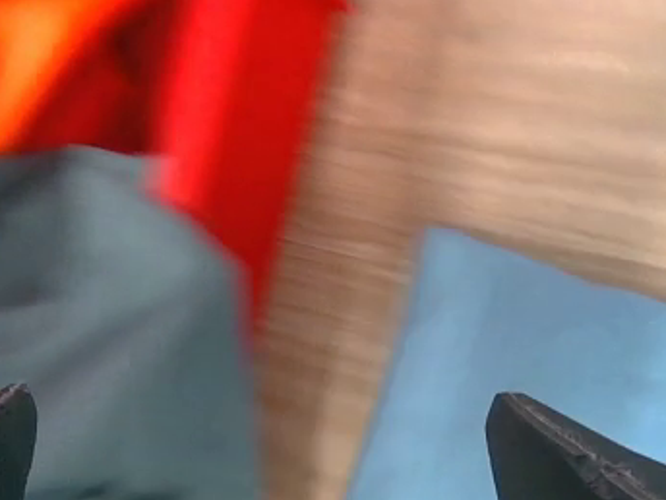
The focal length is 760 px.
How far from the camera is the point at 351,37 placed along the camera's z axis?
10.95 inches

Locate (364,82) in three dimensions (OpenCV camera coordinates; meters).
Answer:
(0.011, -0.058, 0.274)

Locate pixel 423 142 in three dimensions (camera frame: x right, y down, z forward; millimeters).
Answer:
(30, -36, 260)

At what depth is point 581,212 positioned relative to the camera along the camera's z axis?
0.23 meters

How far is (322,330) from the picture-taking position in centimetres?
27.0

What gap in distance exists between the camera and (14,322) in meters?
0.20

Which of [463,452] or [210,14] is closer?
[210,14]

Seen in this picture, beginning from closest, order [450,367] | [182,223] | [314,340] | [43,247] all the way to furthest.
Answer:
[182,223] → [43,247] → [450,367] → [314,340]

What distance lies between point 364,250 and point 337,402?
5.3 cm

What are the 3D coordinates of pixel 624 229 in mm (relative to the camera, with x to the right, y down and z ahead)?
(84, -6, 226)

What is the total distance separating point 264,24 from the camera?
22.0 cm

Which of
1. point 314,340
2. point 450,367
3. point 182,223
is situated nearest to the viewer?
point 182,223

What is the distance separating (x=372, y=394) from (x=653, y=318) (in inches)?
3.59

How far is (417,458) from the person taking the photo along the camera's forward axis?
247 mm

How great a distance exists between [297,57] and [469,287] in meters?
0.09

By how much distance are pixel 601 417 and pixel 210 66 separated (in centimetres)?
14.8

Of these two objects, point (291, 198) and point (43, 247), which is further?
point (291, 198)

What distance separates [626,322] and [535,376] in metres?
0.03

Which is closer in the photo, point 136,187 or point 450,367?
point 136,187

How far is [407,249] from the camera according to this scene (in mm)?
258

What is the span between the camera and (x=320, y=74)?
0.27m

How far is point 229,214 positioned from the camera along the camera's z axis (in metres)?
0.23

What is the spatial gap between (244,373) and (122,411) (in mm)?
38
